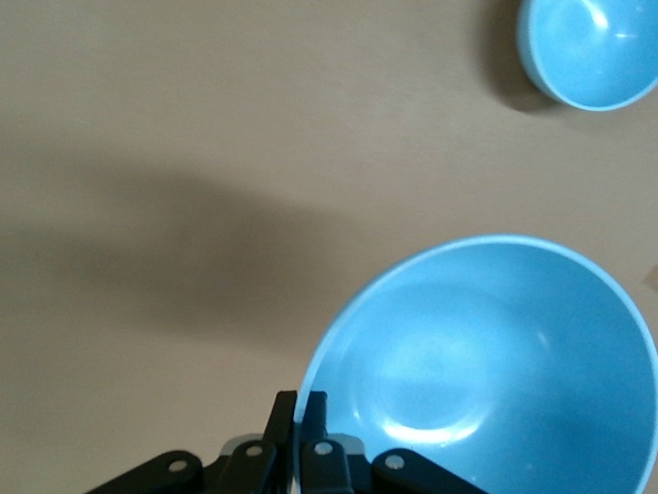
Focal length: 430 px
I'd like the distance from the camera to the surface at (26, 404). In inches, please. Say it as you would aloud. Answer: Sixteen inches
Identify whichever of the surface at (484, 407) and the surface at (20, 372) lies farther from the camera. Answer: The surface at (20, 372)
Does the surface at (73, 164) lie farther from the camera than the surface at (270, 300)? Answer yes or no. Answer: No
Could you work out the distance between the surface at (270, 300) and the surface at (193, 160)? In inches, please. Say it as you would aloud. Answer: Six inches
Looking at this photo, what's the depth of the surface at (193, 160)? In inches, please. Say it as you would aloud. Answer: Fourteen inches
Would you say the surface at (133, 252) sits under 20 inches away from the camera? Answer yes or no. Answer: Yes
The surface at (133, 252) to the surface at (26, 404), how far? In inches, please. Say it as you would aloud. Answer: Seven inches
